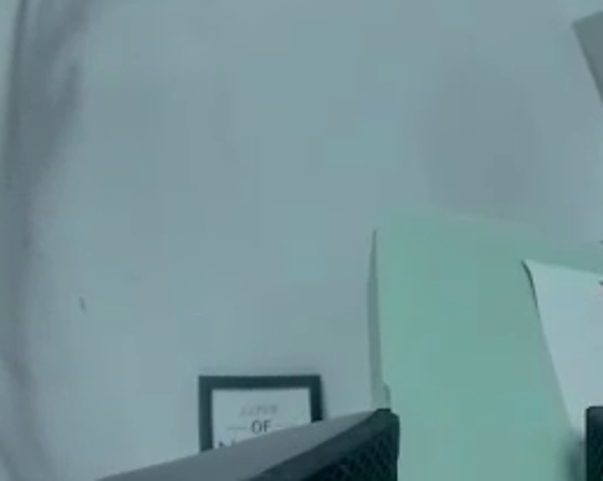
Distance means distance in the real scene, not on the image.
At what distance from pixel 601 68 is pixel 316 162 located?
602 millimetres

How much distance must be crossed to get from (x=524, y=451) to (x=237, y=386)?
415 millimetres

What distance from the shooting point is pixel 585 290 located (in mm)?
98

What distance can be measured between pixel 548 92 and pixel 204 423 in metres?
0.73

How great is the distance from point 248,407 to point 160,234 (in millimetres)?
224

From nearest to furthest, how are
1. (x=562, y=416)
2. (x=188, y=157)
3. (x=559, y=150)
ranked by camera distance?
(x=562, y=416)
(x=188, y=157)
(x=559, y=150)

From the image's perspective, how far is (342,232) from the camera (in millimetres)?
474

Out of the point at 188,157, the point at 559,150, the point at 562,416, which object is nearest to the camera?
the point at 562,416

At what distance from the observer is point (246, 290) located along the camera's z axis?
1.516ft

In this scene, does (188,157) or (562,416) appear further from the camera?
(188,157)

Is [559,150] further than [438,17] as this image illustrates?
Yes

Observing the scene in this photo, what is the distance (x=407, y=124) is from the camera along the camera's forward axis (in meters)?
0.47

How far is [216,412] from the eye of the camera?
438mm

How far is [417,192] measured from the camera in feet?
1.58

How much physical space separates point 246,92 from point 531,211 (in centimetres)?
47.4

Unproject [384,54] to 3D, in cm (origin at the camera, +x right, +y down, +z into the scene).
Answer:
(9.5, -25.9, 46.1)

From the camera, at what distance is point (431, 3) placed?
1.513 feet

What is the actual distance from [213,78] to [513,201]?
0.47m

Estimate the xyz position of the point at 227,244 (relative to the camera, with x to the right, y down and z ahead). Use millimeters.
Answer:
(-87, 4, 457)

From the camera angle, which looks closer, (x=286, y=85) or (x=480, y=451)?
(x=480, y=451)

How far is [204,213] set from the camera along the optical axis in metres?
0.45

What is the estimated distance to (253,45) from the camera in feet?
1.45

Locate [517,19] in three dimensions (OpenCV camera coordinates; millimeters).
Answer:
(334, -402, 480)
